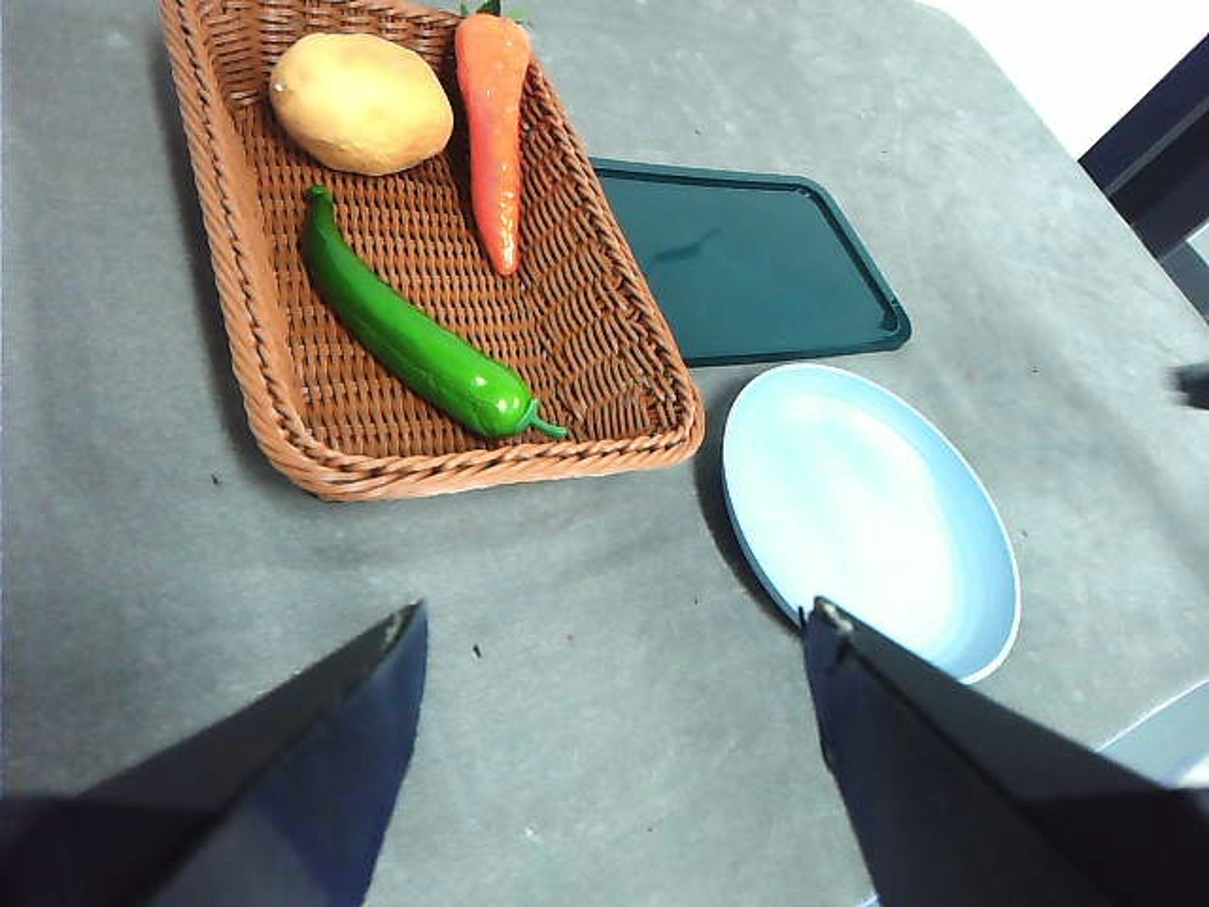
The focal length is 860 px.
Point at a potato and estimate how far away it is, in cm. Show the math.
Position in the image: (361, 99)
Edge pixels: (270, 102), (449, 108)
Size in pixels = sqrt((449 - 270)^2 + (108 - 102)^2) = 179 px
Real size ≈ 8.3 cm
Depth = focal length * real size / size in pixels = 860 * 8.3 / 179 = 39.9 cm
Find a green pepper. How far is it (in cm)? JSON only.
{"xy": [407, 341], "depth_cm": 36.6}
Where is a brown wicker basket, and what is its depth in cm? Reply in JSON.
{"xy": [229, 322], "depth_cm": 30.6}
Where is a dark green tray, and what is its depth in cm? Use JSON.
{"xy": [747, 265], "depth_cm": 57.1}
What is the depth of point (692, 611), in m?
0.403
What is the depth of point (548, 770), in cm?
33.3
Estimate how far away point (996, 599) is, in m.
0.488
